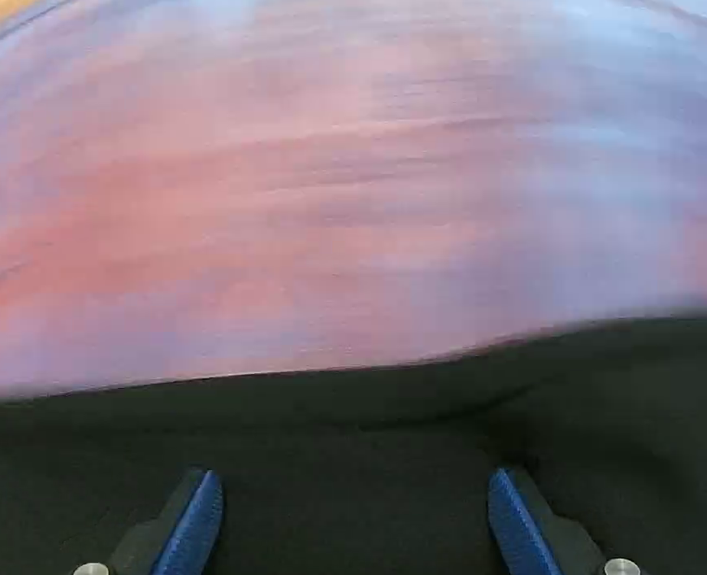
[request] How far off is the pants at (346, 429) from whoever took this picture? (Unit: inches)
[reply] 4.5 inches.
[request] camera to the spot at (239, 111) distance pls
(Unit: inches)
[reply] 6.9 inches.
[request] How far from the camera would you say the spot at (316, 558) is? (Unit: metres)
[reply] 0.100 metres.
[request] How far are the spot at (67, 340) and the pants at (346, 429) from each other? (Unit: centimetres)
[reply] 9.0 centimetres.
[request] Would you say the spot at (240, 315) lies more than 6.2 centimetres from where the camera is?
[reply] Yes.
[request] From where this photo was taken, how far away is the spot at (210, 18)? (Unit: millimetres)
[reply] 229 millimetres.
